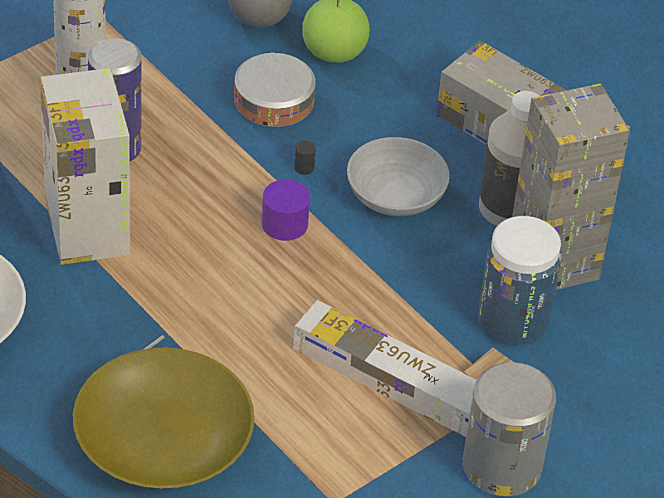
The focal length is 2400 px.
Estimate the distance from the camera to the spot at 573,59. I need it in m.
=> 2.62
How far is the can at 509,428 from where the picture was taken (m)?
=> 2.12
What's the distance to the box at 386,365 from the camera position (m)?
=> 2.25
